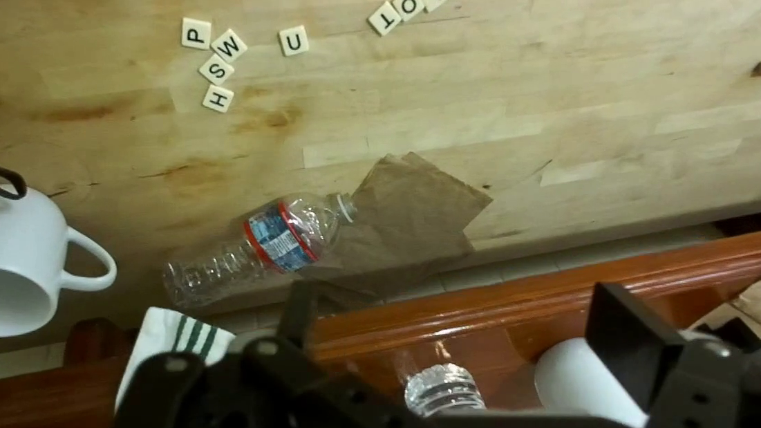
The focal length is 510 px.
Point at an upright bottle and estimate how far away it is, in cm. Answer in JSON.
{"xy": [443, 391], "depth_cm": 44.2}
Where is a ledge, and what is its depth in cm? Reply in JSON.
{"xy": [504, 352], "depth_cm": 46.7}
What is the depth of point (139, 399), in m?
0.096
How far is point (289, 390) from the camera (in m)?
0.097
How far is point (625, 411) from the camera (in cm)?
41.0
